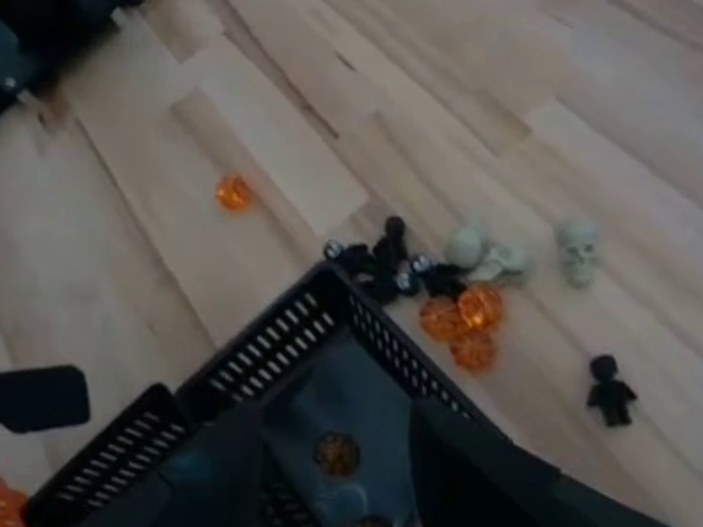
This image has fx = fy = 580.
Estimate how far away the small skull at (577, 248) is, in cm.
29.9
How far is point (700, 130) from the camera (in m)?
0.310
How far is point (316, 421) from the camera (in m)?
0.330
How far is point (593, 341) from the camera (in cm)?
29.5
